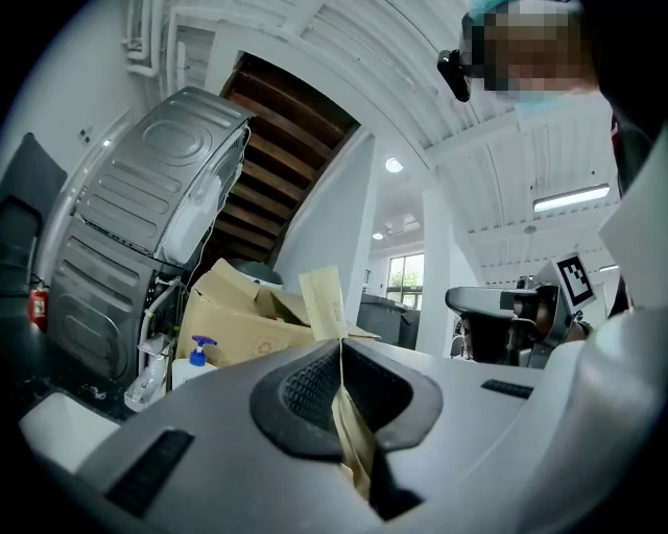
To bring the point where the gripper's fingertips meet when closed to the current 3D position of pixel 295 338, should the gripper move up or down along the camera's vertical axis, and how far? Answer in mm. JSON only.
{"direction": "down", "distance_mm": 126}

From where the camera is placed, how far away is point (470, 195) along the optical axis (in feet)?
5.619

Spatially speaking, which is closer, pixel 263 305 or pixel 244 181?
pixel 263 305

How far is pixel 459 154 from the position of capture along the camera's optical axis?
1.131 m

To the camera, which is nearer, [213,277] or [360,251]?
[213,277]

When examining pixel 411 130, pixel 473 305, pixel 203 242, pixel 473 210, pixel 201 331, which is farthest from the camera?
pixel 473 210

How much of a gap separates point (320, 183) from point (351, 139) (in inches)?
28.77

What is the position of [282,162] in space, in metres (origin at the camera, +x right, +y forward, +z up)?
(-0.517, 1.350, 0.999)

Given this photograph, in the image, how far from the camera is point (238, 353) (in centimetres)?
28.6

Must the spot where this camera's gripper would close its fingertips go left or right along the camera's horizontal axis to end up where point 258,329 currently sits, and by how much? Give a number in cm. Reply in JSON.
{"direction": "left", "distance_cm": 17.6}

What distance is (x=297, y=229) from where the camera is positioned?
1.955 m

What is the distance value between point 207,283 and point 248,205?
5.386ft

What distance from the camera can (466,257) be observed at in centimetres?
274.6

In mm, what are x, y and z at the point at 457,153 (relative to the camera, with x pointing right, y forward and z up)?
(1203, 1131, 1086)

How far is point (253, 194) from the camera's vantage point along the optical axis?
1589mm

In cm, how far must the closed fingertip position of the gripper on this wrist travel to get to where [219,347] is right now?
32.2

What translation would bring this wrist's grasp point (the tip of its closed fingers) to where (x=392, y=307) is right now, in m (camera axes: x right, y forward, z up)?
(0.407, 0.969, -0.259)

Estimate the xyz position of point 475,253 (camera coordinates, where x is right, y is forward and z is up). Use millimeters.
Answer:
(3219, 2931, 229)

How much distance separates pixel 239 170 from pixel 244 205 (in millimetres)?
890

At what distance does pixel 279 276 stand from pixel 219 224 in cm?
116.9

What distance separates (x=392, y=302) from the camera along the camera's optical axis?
105.3 centimetres

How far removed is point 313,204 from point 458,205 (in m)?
2.142

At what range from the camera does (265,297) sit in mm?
800

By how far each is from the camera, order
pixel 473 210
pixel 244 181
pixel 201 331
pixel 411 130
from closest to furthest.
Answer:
pixel 201 331 → pixel 411 130 → pixel 244 181 → pixel 473 210

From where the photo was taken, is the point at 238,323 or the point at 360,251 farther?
the point at 360,251

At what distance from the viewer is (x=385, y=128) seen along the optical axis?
108.0cm

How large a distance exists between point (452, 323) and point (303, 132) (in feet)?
7.075
